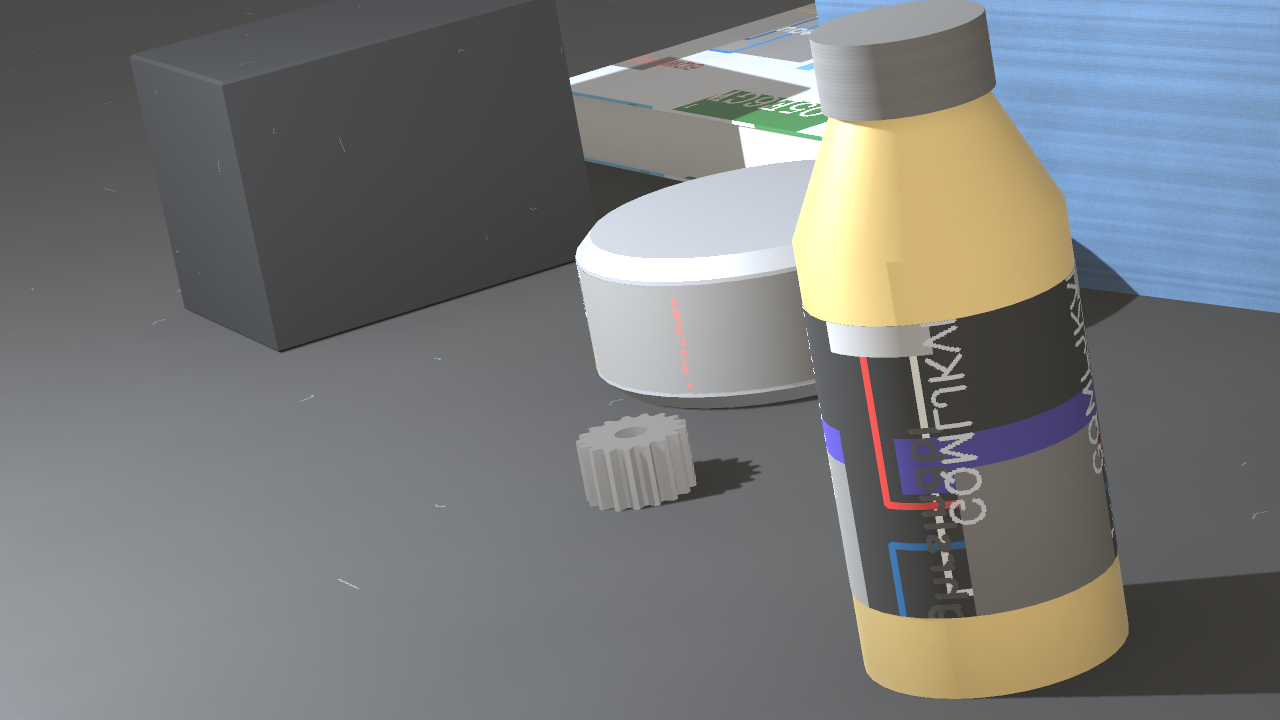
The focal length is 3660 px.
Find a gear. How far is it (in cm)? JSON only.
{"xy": [636, 462], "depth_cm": 75.5}
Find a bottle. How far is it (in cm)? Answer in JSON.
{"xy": [952, 368], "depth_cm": 61.1}
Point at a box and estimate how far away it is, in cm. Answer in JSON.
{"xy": [364, 161], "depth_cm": 92.2}
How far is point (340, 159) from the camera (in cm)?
91.9
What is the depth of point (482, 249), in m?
0.941
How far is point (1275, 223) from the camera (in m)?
0.799
